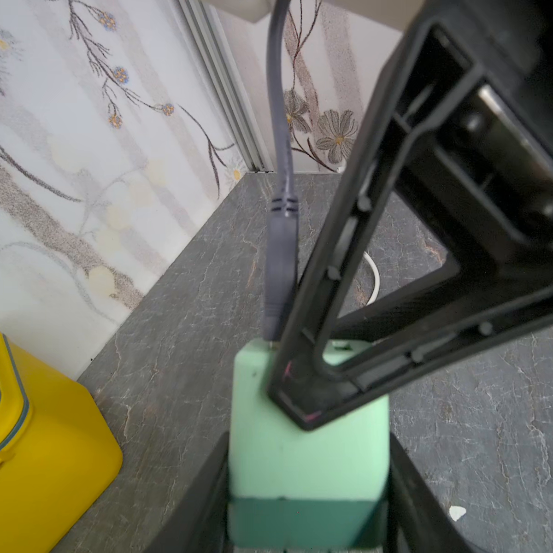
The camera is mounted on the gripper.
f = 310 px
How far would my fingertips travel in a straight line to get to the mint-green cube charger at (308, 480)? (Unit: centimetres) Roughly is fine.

Estimated at 2 centimetres.

